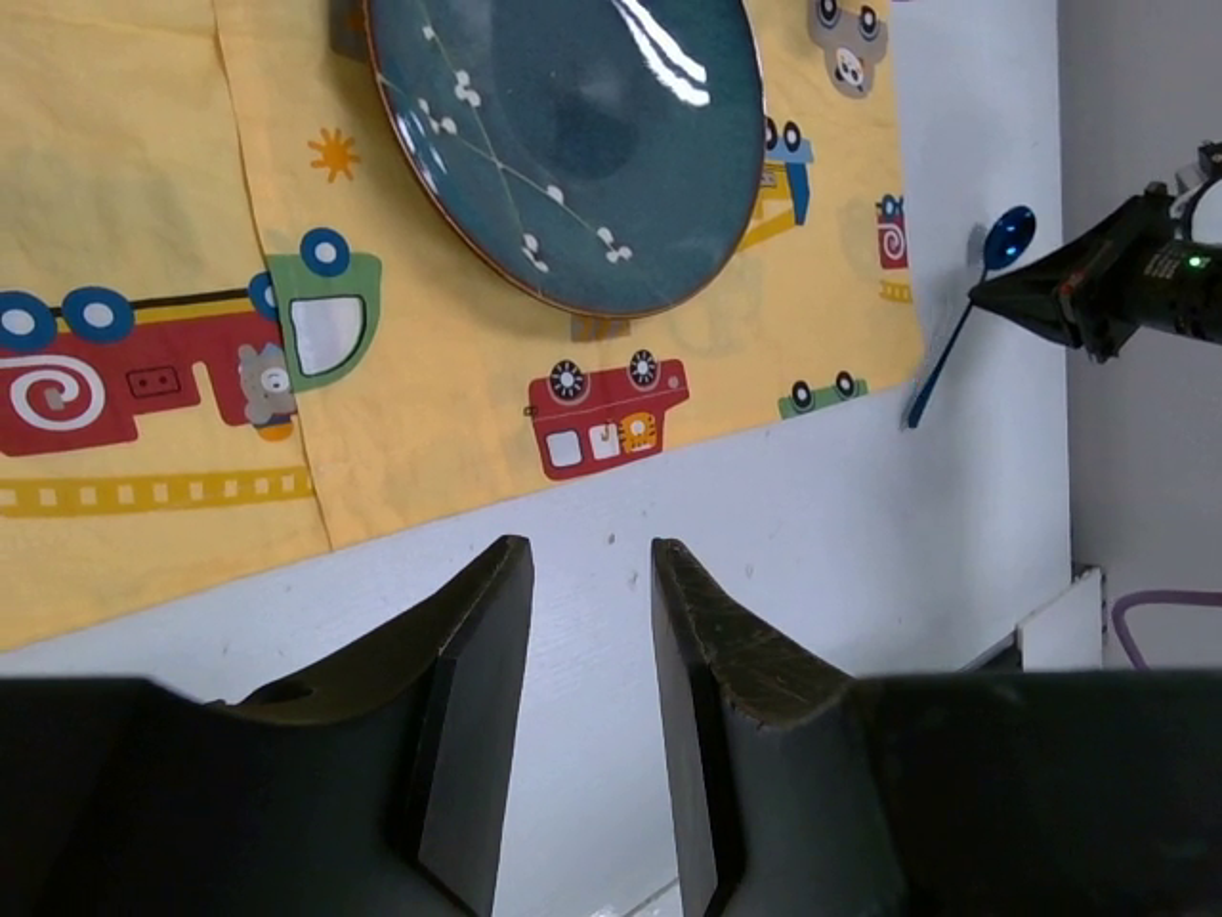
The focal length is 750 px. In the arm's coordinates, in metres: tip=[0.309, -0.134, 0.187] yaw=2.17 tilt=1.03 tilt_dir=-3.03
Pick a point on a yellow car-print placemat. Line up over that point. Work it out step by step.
Yellow car-print placemat: at (442, 383)
Spot straight below the gripper: (323, 502)
Gap right in the picture: about 0.049 m
Gap up in the picture: about 0.049 m
Picture right, in the arm's axes = (cos(yaw), sin(yaw)) = (cos(2.17), sin(2.17)) = (-0.564, 0.826)
Picture up, in the arm's axes = (-sin(yaw), cos(yaw)) = (-0.826, -0.564)
Move = gap right * picture right + gap up * picture up = 0.049 * (-0.564, 0.826) + 0.049 * (-0.826, -0.564) = (-0.068, 0.013) m
New position = tip + move = (0.309, -0.134) + (-0.068, 0.013) = (0.241, -0.121) m
Distance to move = sqrt((-0.068)^2 + 0.013^2) = 0.069 m
Lined up before moving (within 0.02 m)? 0.069 >= 0.02, so no
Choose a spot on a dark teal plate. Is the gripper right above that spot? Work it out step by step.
Dark teal plate: at (575, 134)
Spot straight below the gripper: (323, 502)
Gap right in the picture: about 0.111 m
Gap up in the picture: about 0.165 m
Picture right, in the arm's axes = (cos(yaw), sin(yaw)) = (cos(2.17), sin(2.17)) = (-0.564, 0.826)
Picture up, in the arm's axes = (-sin(yaw), cos(yaw)) = (-0.826, -0.564)
Move = gap right * picture right + gap up * picture up = 0.111 * (-0.564, 0.826) + 0.165 * (-0.826, -0.564) = (-0.199, -0.001) m
New position = tip + move = (0.309, -0.134) + (-0.199, -0.001) = (0.110, -0.135) m
Distance to move = sqrt((-0.199)^2 + (-0.001)^2) = 0.199 m
Lined up (within 0.02 m)? 0.199 >= 0.02, so no
